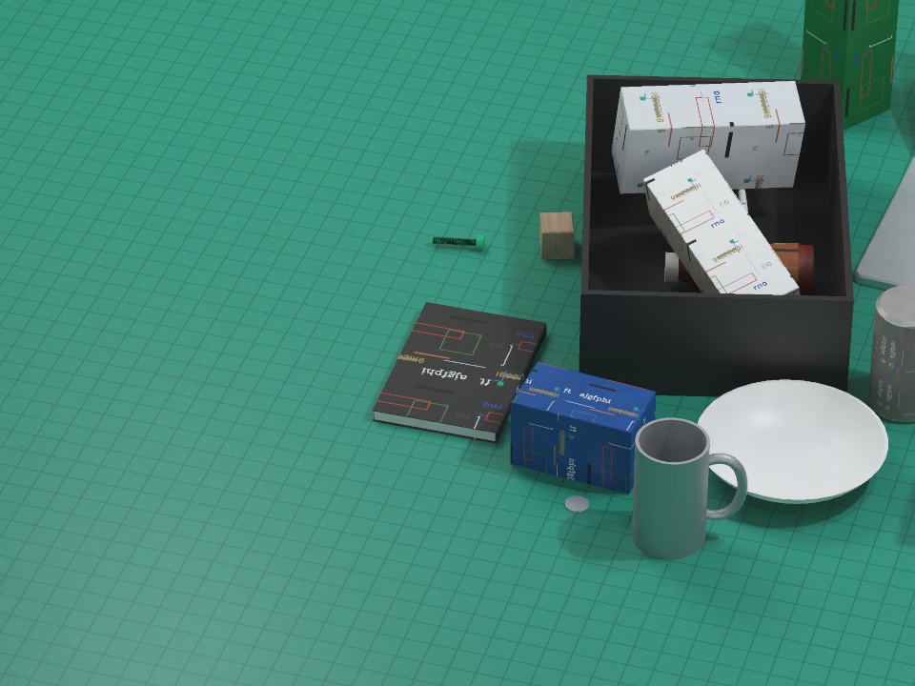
- the box seen at x=712, y=123 camera depth: 402 cm
- straight-line distance the block seen at x=557, y=235 to the spot at pixel x=782, y=313: 32 cm
- the block seen at x=557, y=235 depth from viewpoint: 408 cm
- the spot at pixel x=699, y=230 depth from viewpoint: 395 cm
- est. distance the bolt seen at x=462, y=241 to the bowl seen at x=795, y=439: 45 cm
